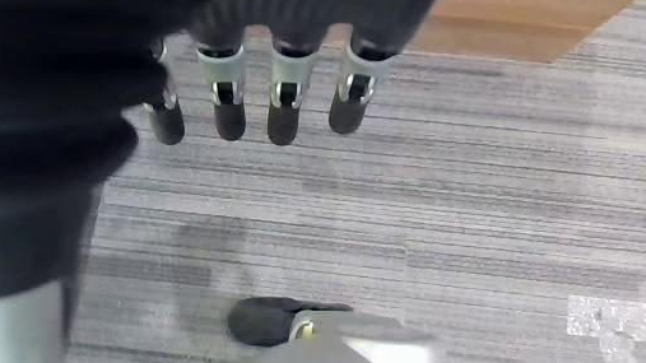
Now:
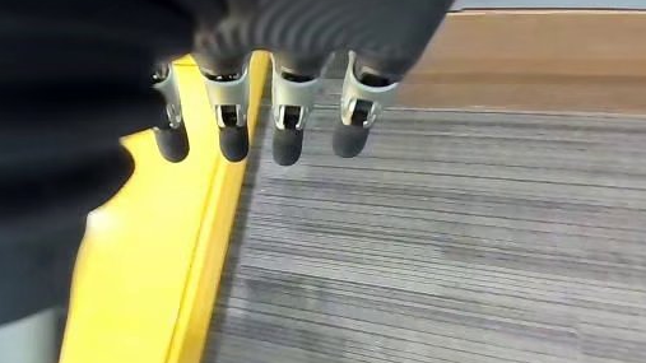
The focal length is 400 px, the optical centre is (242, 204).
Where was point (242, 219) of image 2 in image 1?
hidden
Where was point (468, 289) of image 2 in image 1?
[321, 217]
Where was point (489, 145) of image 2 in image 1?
hidden
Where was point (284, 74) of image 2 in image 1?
on the gripper
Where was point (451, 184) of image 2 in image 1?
[313, 118]
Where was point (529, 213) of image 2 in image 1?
[376, 146]
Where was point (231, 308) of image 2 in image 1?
[96, 249]
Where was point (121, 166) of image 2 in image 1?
on the gripper
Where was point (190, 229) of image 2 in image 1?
hidden
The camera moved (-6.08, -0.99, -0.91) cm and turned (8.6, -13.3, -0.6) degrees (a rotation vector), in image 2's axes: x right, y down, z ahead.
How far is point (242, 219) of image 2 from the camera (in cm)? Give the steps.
In image 1: hidden, so can't triangulate
Estimated depth ≈ 69.0 cm
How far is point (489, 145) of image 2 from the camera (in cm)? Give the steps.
In image 1: hidden, so can't triangulate
Estimated depth ≈ 62.5 cm
